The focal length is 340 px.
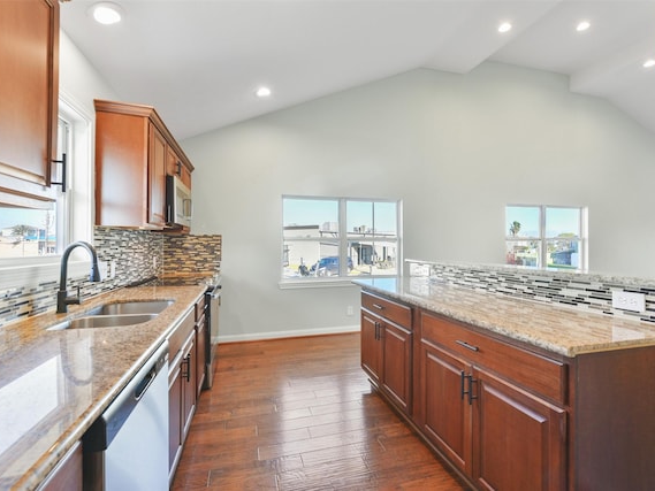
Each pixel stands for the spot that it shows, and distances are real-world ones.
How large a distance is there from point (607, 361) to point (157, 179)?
2728mm

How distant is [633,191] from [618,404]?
6589mm

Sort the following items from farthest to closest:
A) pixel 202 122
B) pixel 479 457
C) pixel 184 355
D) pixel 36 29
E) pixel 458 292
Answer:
pixel 202 122 → pixel 458 292 → pixel 184 355 → pixel 479 457 → pixel 36 29

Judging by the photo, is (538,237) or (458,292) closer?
(458,292)

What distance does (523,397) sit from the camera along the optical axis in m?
1.30

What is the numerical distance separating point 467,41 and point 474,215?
2.31 meters

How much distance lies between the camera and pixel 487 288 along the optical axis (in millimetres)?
2325

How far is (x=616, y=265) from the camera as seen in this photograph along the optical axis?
585 cm

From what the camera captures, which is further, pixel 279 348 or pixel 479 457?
pixel 279 348

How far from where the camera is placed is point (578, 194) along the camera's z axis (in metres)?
5.62

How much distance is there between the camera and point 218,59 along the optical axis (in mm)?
2599

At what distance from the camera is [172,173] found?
297cm

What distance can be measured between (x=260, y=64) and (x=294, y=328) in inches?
120

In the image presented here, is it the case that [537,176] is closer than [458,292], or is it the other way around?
[458,292]

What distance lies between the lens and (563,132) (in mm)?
5543

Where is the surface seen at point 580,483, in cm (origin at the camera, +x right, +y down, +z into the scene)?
(84, 79, 112)

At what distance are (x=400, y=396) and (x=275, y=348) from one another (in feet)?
6.72

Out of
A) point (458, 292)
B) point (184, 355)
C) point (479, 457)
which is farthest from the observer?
point (458, 292)

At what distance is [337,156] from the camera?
4588 millimetres

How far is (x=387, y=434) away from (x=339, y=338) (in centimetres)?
216

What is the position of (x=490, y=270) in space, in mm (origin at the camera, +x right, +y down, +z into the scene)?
(1100, 171, 2284)

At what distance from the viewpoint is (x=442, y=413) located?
1.82 meters

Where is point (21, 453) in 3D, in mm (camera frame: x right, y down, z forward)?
(-541, 369, 613)
